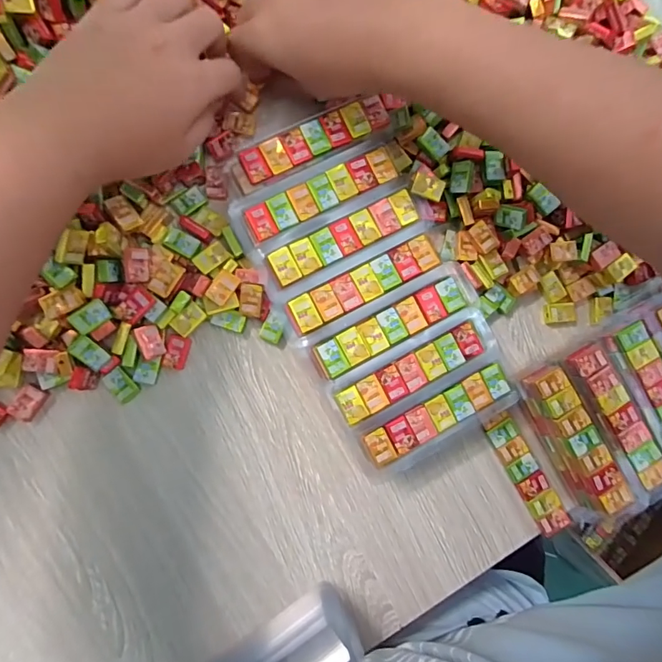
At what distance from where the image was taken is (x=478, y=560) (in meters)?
0.364

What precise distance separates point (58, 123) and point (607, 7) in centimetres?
42.9

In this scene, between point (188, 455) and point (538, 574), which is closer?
point (188, 455)

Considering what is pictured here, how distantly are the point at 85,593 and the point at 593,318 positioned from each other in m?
0.478

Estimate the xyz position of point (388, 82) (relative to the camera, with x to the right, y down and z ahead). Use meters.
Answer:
(0.037, -0.160, 0.283)

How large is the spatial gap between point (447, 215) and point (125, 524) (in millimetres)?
362

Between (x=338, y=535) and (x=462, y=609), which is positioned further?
(x=462, y=609)

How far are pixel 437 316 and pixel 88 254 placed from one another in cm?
26.4

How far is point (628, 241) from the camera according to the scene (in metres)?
0.274

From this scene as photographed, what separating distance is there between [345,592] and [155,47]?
409 mm

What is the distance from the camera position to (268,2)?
11.28 inches

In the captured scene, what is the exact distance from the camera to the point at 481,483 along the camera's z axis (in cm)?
37.2

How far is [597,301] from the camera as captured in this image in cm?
39.5

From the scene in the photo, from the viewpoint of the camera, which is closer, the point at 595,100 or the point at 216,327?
the point at 595,100

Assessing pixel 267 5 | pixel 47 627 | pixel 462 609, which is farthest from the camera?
pixel 462 609

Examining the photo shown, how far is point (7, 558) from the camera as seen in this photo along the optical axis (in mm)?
333

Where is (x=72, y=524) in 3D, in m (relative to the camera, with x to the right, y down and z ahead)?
(-0.198, 0.148, 0.338)

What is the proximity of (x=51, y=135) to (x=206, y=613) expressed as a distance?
344 millimetres

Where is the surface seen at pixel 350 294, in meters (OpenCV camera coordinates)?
(0.015, -0.027, 0.333)

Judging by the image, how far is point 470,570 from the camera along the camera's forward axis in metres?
0.363

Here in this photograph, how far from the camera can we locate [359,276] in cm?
33.4

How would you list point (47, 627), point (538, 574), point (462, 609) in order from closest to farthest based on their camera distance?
point (47, 627)
point (462, 609)
point (538, 574)

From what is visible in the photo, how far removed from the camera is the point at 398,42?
0.865 feet
